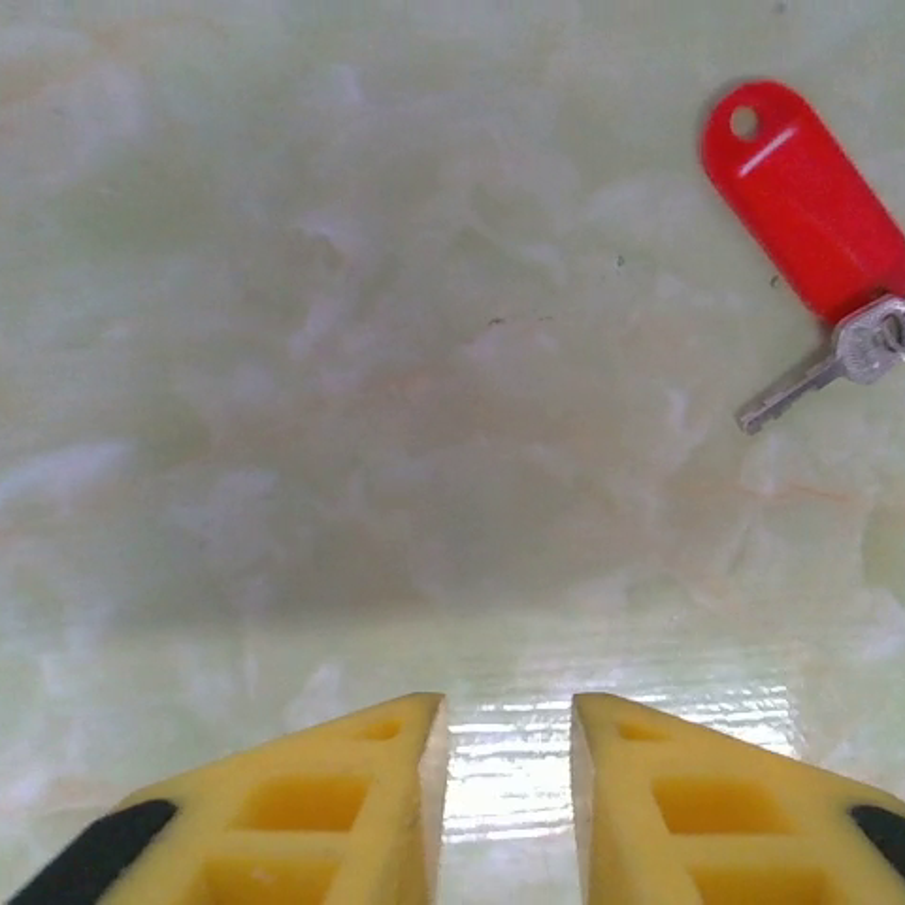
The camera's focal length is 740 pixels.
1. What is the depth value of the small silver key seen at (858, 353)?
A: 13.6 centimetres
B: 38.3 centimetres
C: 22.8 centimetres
A
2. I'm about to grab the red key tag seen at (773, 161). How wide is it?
2.1 centimetres.
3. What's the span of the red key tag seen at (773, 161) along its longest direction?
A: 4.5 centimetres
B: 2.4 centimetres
A
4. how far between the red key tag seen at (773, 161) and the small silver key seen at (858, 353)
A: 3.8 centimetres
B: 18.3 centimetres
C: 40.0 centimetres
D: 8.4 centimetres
A
